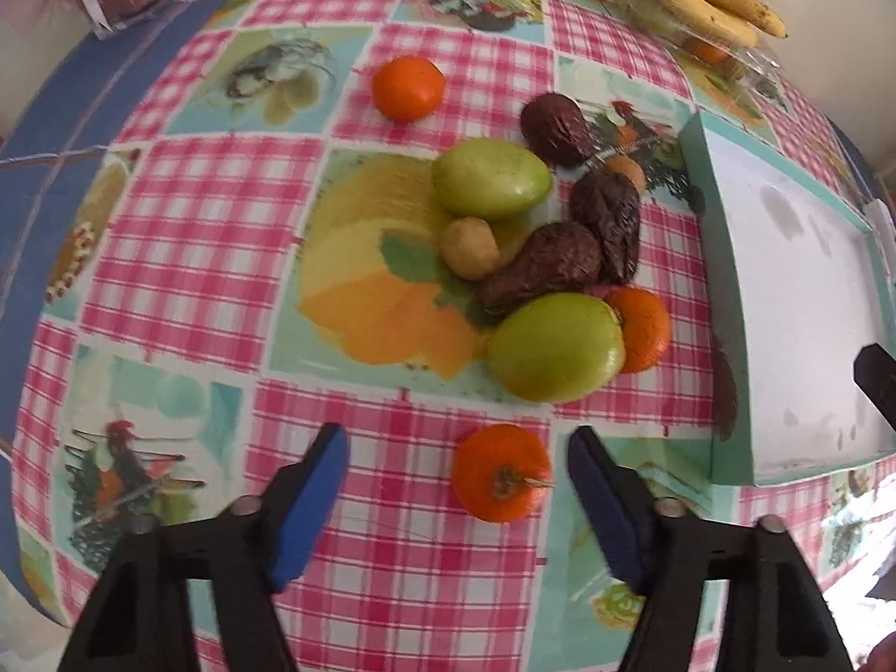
**Question:** which way does the orange mandarin move in the image to get to the small yellowish fruit at (x=469, y=247), up or down?
**Answer:** Up

**Question:** From this view, does the small yellowish fruit at (x=469, y=247) appear wider than 0.04 m?
**Answer:** No

